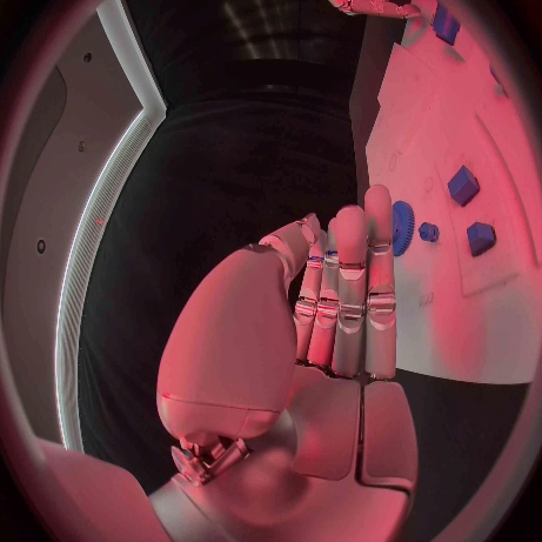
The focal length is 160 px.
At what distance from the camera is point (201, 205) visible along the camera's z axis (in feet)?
2.305

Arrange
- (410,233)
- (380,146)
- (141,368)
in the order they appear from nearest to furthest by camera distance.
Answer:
1. (410,233)
2. (380,146)
3. (141,368)

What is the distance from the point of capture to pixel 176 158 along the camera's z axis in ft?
2.681

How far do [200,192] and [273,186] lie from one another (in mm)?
366

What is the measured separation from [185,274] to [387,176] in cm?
72.1

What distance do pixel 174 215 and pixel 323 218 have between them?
71.6 cm

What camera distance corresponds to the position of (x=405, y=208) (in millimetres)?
147

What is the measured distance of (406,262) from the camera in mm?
154

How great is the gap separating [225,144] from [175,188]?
343mm

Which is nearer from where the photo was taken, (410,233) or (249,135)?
(410,233)

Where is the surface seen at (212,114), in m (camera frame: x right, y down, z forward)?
(-0.422, -0.886, 0.883)

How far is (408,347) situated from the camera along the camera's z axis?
0.129 m

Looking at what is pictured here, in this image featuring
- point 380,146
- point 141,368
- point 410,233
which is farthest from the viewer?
point 141,368

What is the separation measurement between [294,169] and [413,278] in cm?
68.7

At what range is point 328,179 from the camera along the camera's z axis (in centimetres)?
67.1

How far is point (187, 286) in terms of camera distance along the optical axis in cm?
62.2

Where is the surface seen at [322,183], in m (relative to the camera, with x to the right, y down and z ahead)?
(0.235, -0.320, 0.668)

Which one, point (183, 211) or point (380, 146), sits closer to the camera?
point (380, 146)

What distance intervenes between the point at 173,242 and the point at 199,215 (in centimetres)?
16.3

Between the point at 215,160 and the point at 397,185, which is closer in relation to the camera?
the point at 397,185

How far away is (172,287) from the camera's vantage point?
2.061 feet

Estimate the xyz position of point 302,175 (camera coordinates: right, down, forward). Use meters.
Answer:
(0.147, -0.357, 0.688)

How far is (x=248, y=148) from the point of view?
756 millimetres
